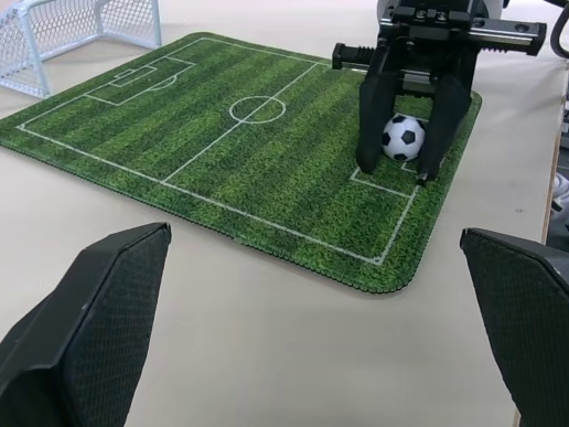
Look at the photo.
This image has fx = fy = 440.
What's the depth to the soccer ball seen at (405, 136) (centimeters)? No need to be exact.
It's 21 centimeters away.

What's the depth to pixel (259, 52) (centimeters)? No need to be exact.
About 34 centimeters from the camera.

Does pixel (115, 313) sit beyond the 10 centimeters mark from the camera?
no

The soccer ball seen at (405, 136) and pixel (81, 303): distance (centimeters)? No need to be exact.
It's about 18 centimeters.

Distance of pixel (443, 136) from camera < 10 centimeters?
no

